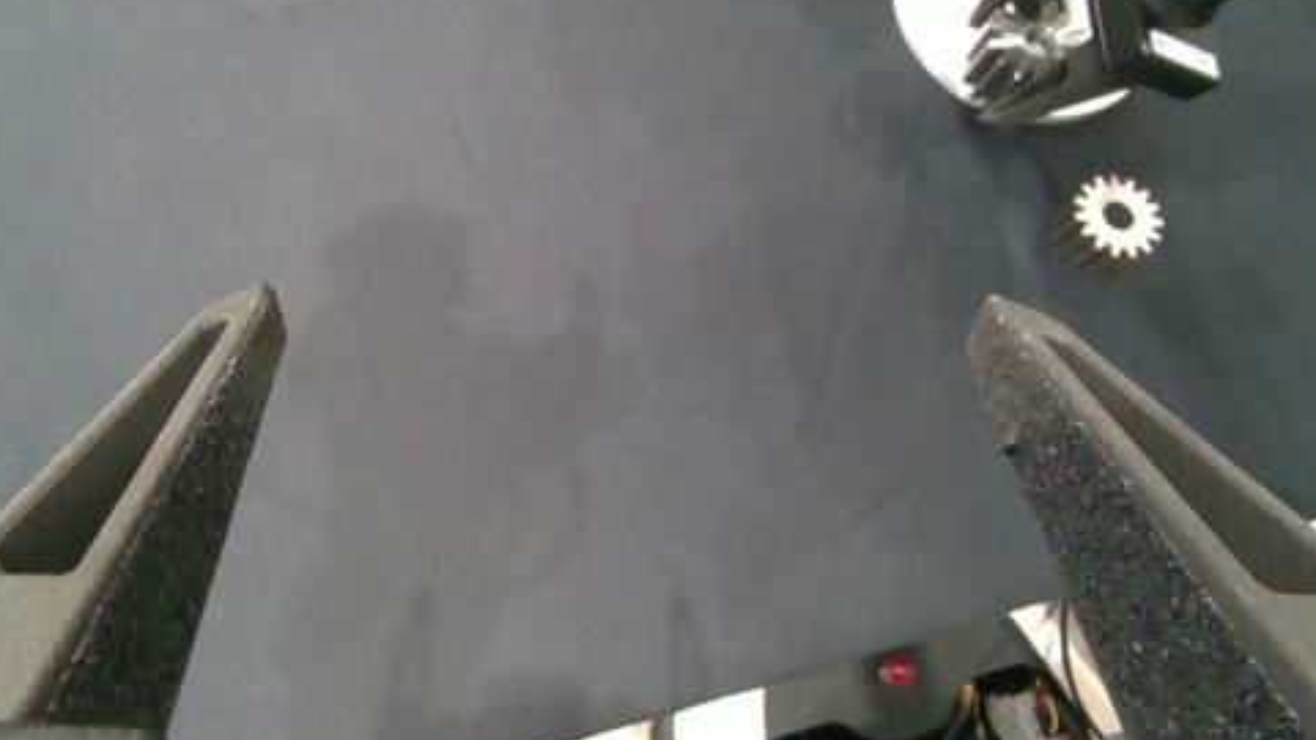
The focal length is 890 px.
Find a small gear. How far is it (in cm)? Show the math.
Location: (1111, 220)
Endpoints: (1068, 252), (1150, 197)
Span in the image = √((1150 − 1068)² + (252 − 197)²) = 99 px
Actual span ≈ 4.3 cm
Depth = focal length × actual span / span in the image = 890 × 4.3 / 99 = 38.7 cm
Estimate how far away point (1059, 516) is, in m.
0.10
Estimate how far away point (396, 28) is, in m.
0.45
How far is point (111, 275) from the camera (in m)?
0.40
